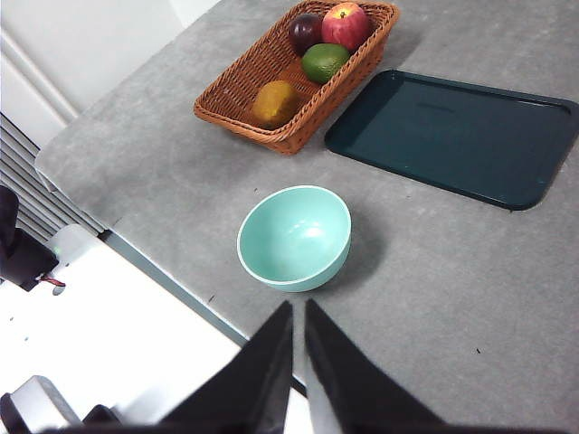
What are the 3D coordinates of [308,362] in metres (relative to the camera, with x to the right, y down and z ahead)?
(0.003, 0.038, 0.107)

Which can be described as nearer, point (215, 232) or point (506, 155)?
point (506, 155)

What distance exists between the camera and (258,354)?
0.09 meters

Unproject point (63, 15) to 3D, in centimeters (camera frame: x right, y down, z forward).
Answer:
(-73.1, -62.9, 128.1)

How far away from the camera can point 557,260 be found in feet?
1.22

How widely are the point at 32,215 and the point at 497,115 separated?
1.53 m

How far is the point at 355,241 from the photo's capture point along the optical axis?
449 mm

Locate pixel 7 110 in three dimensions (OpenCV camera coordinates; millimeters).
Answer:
(-905, -330, 1279)

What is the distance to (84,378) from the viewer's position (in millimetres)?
446

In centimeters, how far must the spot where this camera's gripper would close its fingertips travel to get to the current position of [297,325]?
29.8

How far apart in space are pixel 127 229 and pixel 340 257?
1.096 ft

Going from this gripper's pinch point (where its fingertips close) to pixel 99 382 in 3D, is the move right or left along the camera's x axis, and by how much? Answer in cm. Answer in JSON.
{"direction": "left", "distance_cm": 21.1}

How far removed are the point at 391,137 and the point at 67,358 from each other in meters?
0.47

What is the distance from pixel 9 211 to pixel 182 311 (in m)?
0.24

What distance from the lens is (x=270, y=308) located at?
431 millimetres

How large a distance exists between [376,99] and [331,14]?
149mm

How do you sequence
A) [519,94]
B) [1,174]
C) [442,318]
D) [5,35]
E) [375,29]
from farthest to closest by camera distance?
[1,174]
[5,35]
[375,29]
[519,94]
[442,318]

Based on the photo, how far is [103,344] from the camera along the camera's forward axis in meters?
0.47

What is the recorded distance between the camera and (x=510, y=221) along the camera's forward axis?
0.41m

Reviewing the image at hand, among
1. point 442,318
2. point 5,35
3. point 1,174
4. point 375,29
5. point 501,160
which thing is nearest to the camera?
point 442,318

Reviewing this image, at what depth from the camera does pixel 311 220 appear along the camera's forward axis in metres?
0.46

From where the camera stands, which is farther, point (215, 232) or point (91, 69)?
point (91, 69)

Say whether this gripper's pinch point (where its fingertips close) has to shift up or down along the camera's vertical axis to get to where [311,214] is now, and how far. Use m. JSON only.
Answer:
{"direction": "up", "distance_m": 0.031}

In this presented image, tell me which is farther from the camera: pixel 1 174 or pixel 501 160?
pixel 1 174

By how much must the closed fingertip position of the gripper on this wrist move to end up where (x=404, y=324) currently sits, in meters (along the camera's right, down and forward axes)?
(0.099, 0.071, 0.255)

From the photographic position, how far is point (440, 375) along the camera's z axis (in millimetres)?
344

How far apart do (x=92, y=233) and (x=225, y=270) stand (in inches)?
9.87
